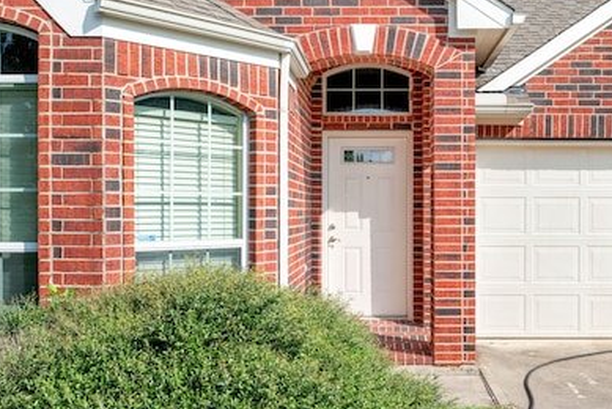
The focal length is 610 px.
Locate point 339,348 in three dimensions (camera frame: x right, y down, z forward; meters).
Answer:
(0.20, 0.86, 3.62)

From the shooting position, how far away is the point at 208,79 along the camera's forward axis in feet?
17.1

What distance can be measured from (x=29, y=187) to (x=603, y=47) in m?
6.24

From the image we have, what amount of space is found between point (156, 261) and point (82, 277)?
1.94ft

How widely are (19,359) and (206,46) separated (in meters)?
2.98

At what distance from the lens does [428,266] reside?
6.99 m

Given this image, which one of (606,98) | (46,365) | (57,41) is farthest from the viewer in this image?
(606,98)

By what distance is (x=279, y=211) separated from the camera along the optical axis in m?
5.74

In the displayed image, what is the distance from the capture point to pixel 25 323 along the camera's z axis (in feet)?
12.6

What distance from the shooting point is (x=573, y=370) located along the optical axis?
19.4 ft

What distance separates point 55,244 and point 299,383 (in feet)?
8.96

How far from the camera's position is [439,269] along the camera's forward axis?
19.7 feet

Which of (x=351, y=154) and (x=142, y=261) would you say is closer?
(x=142, y=261)

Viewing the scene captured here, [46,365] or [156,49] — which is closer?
[46,365]

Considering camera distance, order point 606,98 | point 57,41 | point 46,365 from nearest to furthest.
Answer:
point 46,365 < point 57,41 < point 606,98

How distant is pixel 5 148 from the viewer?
4.96m

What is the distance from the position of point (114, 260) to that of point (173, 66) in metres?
1.58

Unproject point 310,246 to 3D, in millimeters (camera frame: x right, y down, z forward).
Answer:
(69, 505, 7421)

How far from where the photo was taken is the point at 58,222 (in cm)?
478

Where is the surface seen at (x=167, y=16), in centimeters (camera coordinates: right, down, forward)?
(-105, -145, 492)

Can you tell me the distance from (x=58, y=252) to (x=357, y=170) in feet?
12.5

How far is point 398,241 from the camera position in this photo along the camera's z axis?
7.47m

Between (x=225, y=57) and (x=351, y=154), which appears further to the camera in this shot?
(x=351, y=154)
